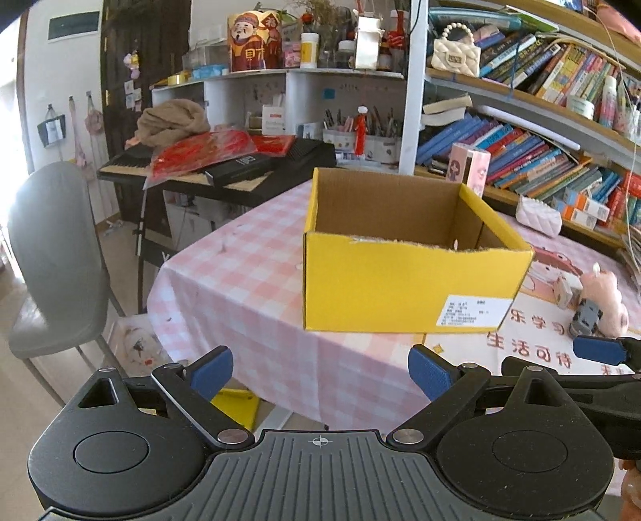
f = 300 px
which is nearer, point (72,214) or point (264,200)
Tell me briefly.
Point (264,200) is closer.
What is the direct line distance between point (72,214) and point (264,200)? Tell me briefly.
Somewhere around 751 mm.
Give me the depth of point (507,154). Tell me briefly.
Roughly 649 mm from the viewpoint.
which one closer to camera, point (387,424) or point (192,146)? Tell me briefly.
Point (387,424), I think.
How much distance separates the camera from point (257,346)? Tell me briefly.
Roughly 375 mm.
